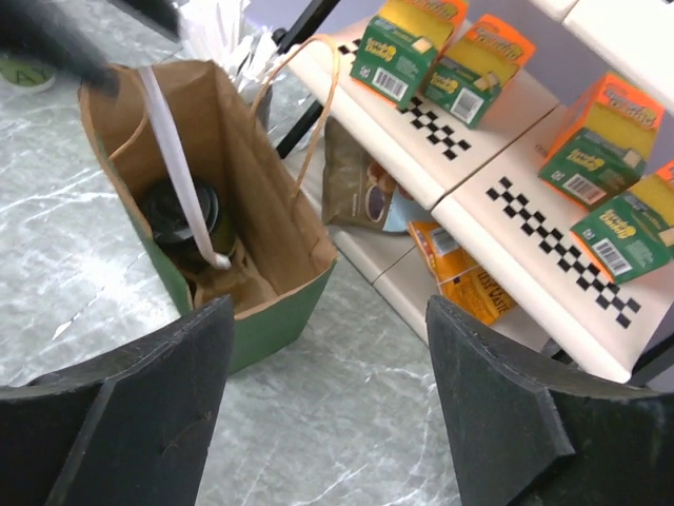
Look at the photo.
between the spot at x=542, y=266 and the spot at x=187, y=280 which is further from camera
the spot at x=187, y=280

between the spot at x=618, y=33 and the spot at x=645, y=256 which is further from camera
the spot at x=645, y=256

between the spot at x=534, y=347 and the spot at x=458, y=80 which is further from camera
the spot at x=534, y=347

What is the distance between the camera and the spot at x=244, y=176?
421 mm

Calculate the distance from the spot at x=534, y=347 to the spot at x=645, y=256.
256 mm

